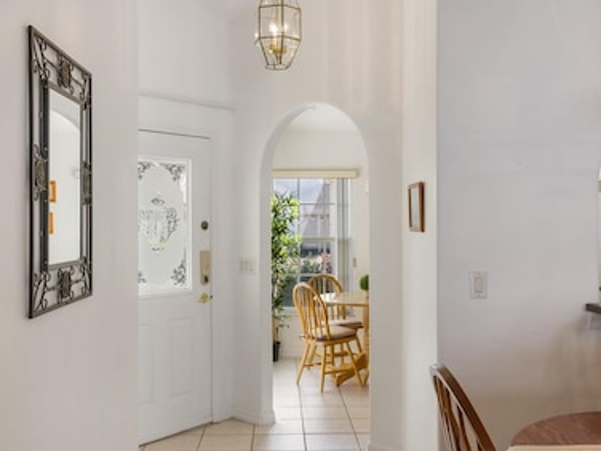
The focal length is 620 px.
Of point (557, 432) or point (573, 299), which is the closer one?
point (557, 432)

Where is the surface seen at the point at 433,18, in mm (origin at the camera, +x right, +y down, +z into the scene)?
(598, -930, 2825)

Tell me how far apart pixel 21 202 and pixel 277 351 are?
5296 mm

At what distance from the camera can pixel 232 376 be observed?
4.45m

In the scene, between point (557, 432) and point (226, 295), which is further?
point (226, 295)

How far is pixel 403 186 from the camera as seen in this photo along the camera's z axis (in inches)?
143

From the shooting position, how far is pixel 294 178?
275 inches

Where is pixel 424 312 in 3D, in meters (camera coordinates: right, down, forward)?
(0.59, 0.42, 3.03)

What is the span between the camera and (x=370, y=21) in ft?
12.5

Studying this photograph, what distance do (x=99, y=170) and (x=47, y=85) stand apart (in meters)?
0.66

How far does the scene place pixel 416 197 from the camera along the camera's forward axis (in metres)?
3.10

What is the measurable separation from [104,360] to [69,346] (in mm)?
423

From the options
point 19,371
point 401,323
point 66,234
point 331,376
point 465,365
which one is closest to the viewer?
point 19,371

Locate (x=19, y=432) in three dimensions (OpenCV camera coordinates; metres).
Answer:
(-0.72, 0.53, 1.57)

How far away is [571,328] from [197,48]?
9.33 ft

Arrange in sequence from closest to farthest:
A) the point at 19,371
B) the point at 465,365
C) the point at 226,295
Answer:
the point at 19,371 → the point at 465,365 → the point at 226,295

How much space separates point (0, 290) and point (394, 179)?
8.53ft

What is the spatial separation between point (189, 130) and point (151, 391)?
1727 millimetres

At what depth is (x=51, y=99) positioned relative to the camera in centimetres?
177

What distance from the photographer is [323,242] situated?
23.4 feet

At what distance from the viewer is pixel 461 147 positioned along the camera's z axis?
2.76 metres

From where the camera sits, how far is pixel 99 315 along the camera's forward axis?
7.58 ft

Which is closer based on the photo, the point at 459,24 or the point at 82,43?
the point at 82,43
